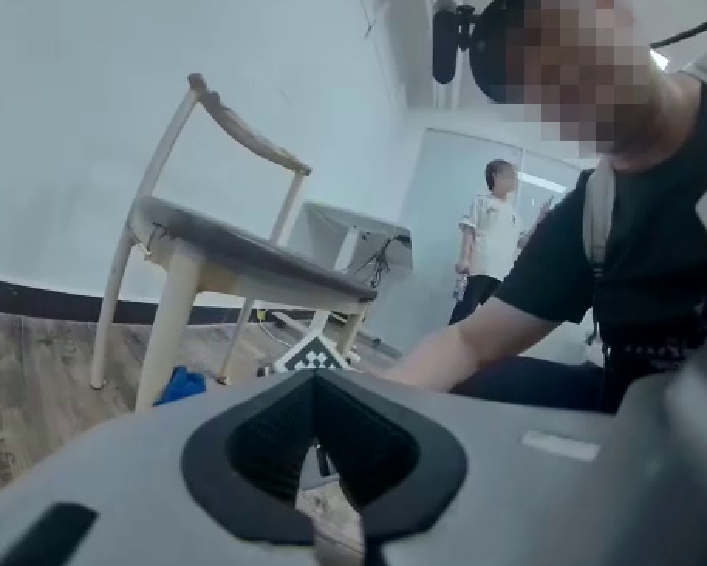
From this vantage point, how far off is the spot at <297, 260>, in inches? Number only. 9.3
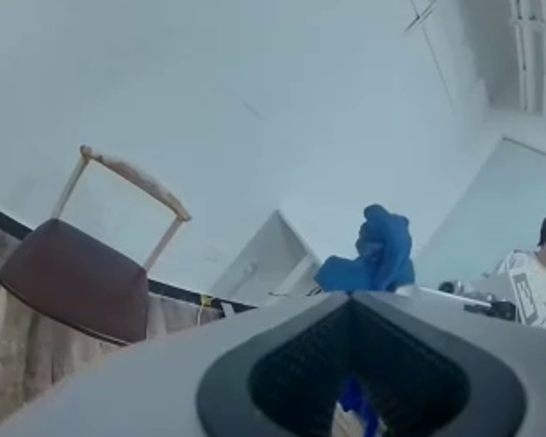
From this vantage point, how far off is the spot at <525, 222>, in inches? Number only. 56.5
